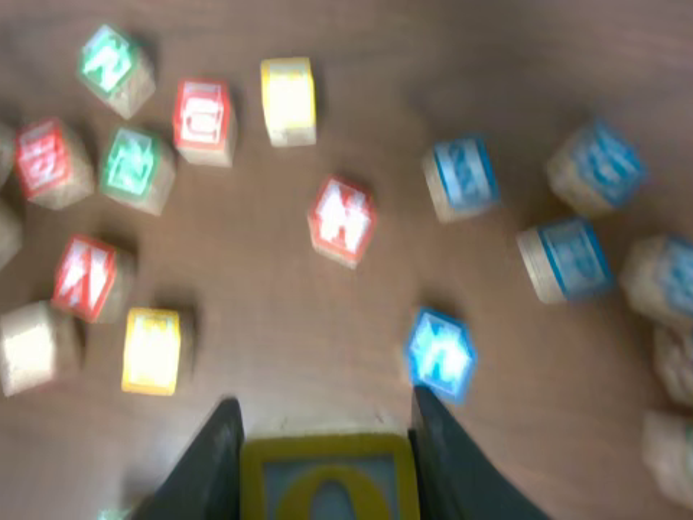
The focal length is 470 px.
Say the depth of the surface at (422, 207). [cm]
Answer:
Approximately 29.7 centimetres.
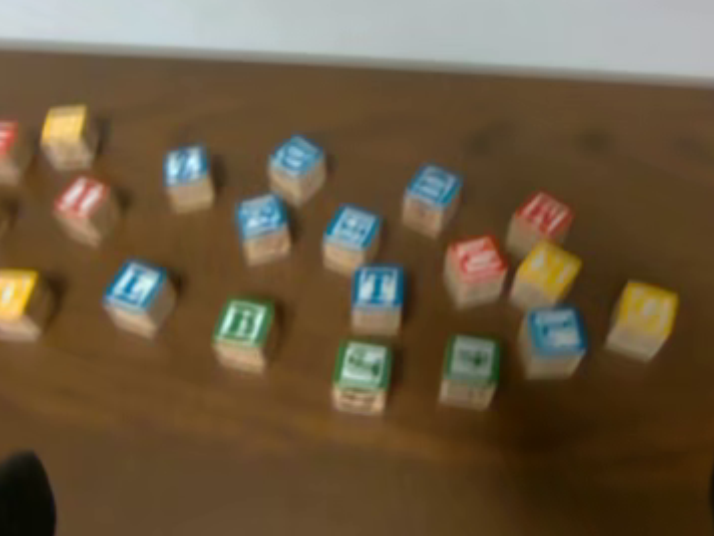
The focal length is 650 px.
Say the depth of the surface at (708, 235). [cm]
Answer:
Approximately 46.0 centimetres.
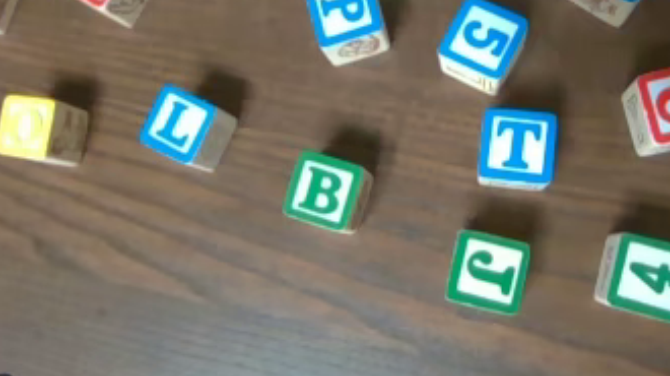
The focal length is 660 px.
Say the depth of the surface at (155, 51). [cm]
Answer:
Approximately 34.8 centimetres.
